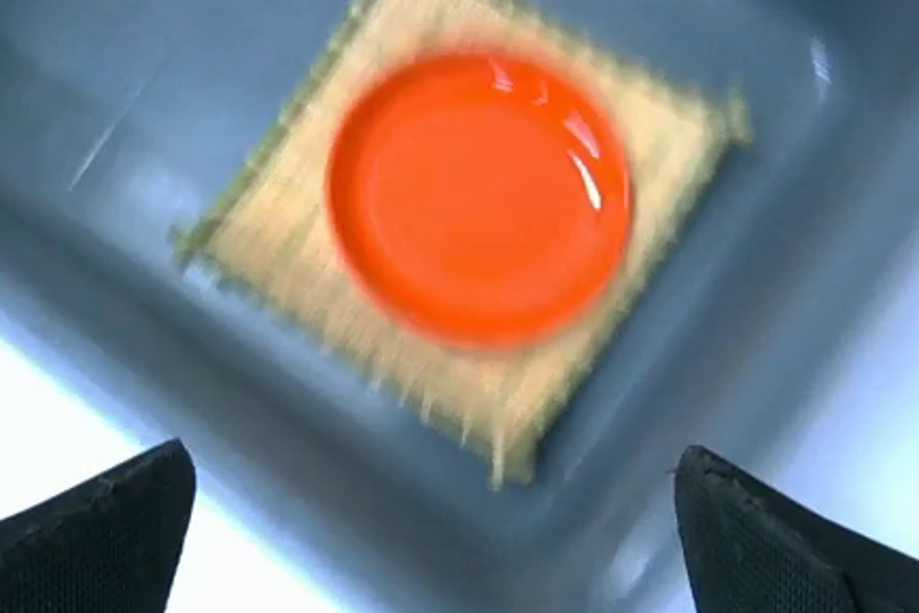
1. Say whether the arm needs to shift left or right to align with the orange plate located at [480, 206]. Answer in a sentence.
The answer is right.
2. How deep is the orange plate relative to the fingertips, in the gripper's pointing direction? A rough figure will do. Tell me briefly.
Roughly 249 mm.
